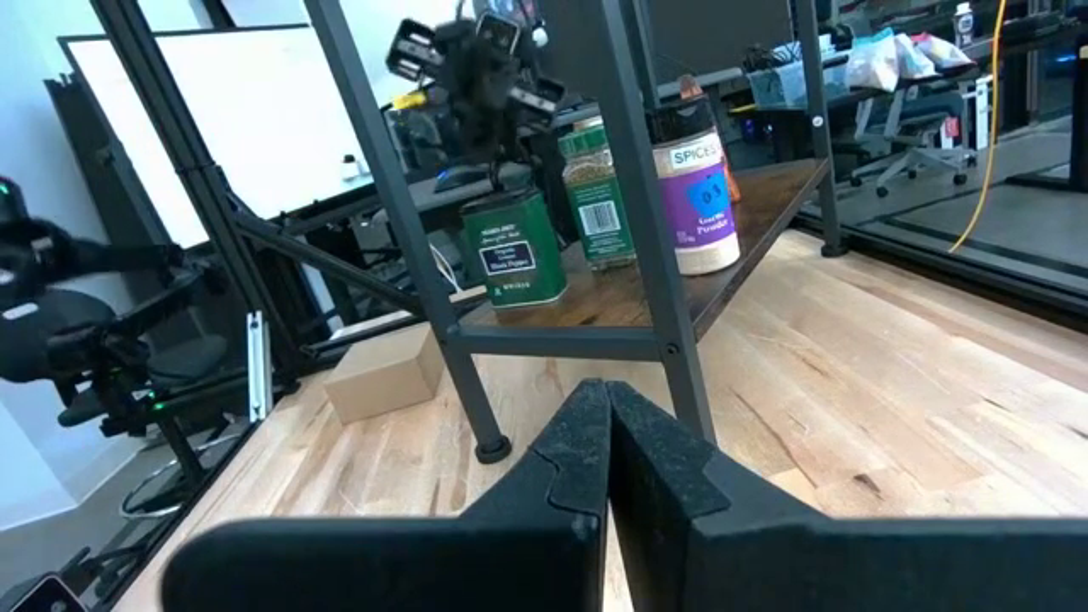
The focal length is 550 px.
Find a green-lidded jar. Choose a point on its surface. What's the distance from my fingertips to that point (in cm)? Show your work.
Where the fingertips would meet: pixel (608, 401), depth ≈ 10.9 cm
Green-lidded jar: pixel (595, 196), depth ≈ 42.2 cm
Ahead = object depth - fingertip depth = 42.2 - 10.9 = 31.3 cm
Right of the fingertips ≈ 2.1 cm
Down from the fingertips ≈ -10.4 cm
Distance = √(ahead² + right² + down²) = √(31.3² + 2.1² + (-10.4)²) = 33.0 cm
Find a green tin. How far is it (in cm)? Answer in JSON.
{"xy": [514, 247], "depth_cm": 41.7}
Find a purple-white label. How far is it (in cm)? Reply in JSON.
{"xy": [697, 203], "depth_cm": 35.2}
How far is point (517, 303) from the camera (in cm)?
43.2
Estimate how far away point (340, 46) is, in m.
0.36
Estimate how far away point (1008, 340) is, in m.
0.39
